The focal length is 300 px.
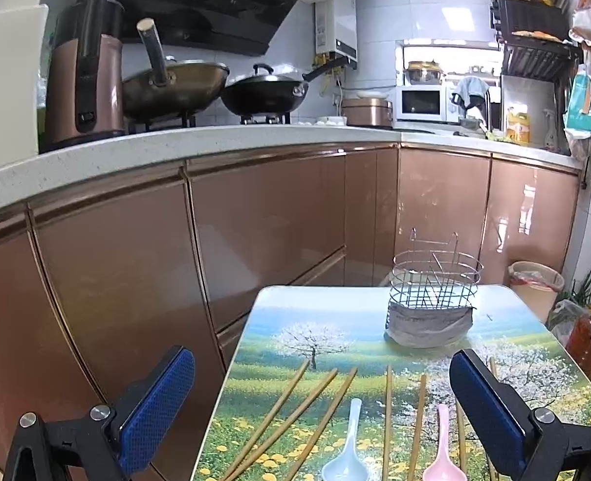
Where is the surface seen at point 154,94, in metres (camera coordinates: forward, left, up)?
(0.563, 0.320, 0.327)

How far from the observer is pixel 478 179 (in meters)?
1.153

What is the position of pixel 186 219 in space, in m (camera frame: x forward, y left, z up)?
(0.473, 0.178, 0.035)

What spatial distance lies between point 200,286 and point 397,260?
1229 mm

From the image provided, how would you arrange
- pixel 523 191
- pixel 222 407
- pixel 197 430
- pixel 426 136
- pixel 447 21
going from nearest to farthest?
1. pixel 222 407
2. pixel 197 430
3. pixel 523 191
4. pixel 426 136
5. pixel 447 21

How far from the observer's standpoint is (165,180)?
425 mm

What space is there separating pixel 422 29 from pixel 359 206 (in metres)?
1.460

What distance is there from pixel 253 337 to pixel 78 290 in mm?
296

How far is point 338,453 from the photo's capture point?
0.276 metres

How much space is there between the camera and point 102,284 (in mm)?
360

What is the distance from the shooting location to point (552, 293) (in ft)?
2.843

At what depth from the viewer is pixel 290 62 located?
142.5cm

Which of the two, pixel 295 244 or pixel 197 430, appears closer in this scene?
pixel 197 430

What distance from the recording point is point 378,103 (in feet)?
5.215

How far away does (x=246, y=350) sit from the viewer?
460 millimetres

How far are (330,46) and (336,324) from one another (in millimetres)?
1593

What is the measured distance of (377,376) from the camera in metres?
0.391

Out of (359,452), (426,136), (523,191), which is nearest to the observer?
(359,452)

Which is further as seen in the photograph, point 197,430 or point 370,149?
point 370,149

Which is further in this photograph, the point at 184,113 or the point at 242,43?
the point at 242,43

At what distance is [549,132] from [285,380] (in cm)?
181.9

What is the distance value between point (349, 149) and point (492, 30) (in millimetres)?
1501

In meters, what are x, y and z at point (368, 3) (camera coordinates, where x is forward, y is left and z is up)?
(1.568, -0.456, 1.662)
